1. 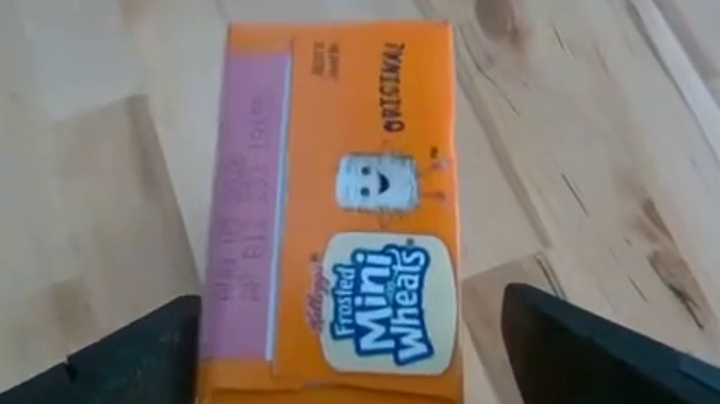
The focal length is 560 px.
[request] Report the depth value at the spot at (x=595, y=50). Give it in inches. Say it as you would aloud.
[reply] ten inches
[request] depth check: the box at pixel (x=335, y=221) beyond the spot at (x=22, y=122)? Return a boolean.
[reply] false
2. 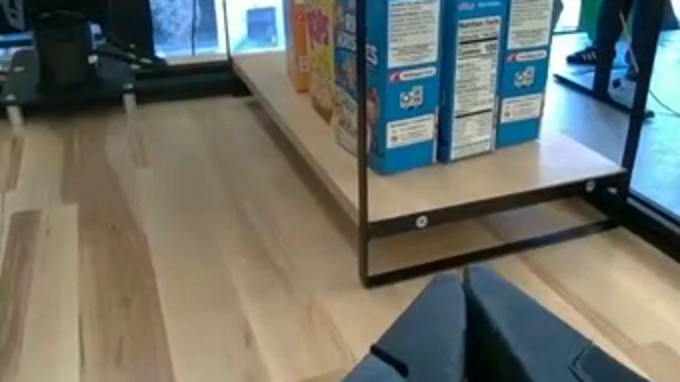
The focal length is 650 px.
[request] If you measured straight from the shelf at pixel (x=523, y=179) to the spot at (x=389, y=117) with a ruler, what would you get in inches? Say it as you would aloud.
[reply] four inches
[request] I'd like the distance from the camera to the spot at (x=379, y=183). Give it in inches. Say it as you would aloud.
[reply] seventeen inches
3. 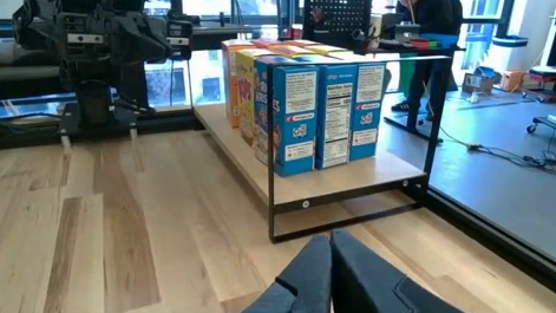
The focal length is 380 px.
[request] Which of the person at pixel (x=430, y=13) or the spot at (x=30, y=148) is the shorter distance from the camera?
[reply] the spot at (x=30, y=148)
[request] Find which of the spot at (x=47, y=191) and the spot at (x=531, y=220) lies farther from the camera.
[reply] the spot at (x=531, y=220)
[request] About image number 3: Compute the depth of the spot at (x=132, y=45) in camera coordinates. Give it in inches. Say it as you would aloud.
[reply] twenty inches
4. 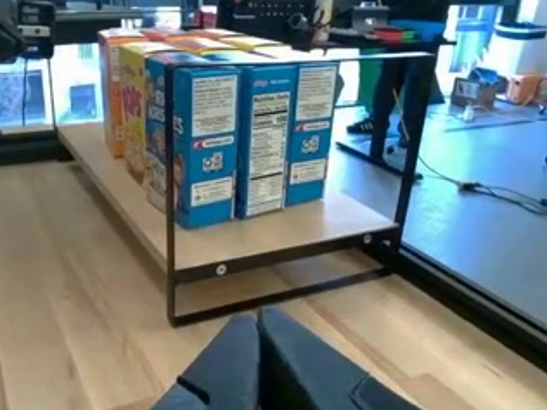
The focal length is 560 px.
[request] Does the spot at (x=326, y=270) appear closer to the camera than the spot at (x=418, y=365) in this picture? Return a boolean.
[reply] false
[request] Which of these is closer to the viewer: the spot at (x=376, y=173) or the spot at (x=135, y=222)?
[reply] the spot at (x=135, y=222)
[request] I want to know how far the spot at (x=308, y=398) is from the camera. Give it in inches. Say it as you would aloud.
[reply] three inches
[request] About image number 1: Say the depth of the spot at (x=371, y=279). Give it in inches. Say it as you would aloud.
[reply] four inches
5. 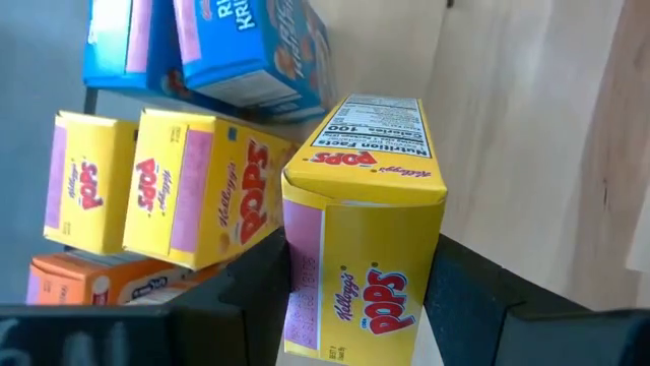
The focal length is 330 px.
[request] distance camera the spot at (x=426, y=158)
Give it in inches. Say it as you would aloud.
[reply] four inches
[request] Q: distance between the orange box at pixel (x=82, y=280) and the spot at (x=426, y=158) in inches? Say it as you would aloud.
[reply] seven inches
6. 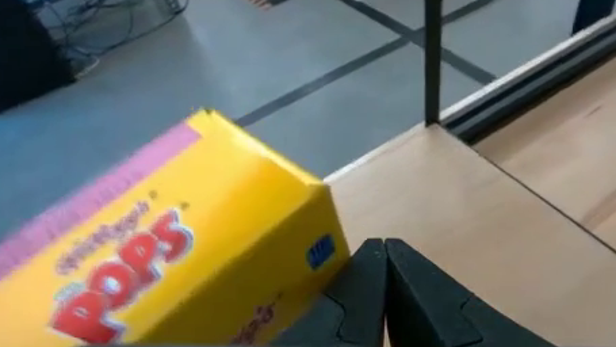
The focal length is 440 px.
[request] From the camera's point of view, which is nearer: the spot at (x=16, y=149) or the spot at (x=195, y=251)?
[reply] the spot at (x=195, y=251)
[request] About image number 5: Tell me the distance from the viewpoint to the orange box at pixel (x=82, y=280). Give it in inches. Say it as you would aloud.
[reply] seven inches
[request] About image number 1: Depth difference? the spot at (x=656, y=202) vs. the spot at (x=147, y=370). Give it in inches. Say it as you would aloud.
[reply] six inches
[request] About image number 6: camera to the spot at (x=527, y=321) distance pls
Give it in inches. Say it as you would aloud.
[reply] seven inches
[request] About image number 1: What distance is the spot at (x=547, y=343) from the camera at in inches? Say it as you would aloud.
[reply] four inches
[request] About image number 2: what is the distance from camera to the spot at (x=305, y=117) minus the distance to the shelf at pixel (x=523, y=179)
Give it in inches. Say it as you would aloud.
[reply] five inches
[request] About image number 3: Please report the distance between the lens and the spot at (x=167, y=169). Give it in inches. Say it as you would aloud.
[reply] twenty-three inches
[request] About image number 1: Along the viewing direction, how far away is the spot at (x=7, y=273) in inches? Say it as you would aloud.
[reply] eight inches
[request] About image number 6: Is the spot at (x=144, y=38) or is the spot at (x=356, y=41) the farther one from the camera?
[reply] the spot at (x=144, y=38)
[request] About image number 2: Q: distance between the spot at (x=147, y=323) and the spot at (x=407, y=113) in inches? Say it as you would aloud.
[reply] eight inches
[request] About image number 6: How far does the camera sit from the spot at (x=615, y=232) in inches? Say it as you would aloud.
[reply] nine inches
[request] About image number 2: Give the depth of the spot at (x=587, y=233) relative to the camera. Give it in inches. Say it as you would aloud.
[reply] eighteen inches
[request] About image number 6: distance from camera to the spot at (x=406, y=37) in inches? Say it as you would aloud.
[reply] seventy-nine inches
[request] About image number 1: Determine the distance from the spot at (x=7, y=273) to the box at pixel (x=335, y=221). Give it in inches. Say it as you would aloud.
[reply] seven inches
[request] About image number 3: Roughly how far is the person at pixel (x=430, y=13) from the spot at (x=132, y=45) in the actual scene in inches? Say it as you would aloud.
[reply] one hundred twenty-two inches
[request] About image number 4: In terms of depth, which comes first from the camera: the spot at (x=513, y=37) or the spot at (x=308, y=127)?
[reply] the spot at (x=308, y=127)
